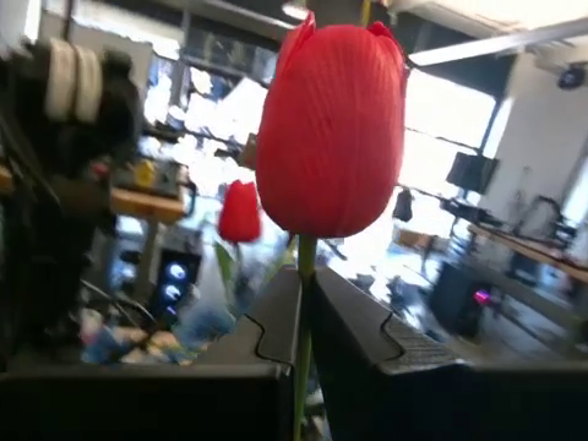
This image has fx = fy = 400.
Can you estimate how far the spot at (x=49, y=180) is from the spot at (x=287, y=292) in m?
0.250
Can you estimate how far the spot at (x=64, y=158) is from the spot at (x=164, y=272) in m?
1.727
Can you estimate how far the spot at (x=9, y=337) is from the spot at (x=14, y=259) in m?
0.065
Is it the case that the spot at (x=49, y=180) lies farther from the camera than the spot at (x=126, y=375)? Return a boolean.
True
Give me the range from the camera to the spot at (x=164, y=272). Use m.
1.914
